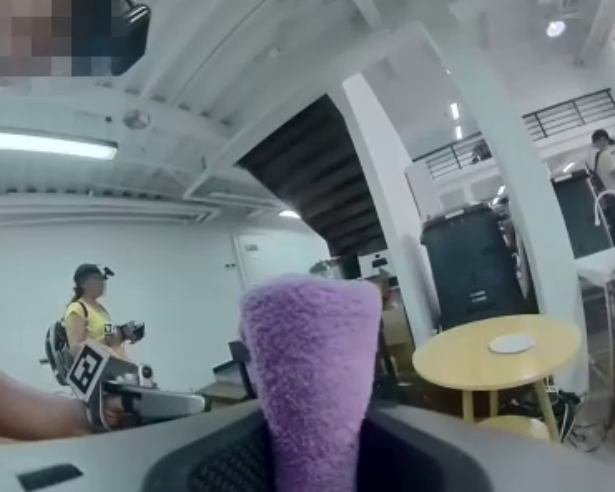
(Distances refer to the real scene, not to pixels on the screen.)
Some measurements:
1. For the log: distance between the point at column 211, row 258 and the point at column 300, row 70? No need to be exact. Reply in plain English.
The point at column 211, row 258 and the point at column 300, row 70 sit about 2.8 meters from each other.
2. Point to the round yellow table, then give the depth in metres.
column 501, row 361, 0.6 meters
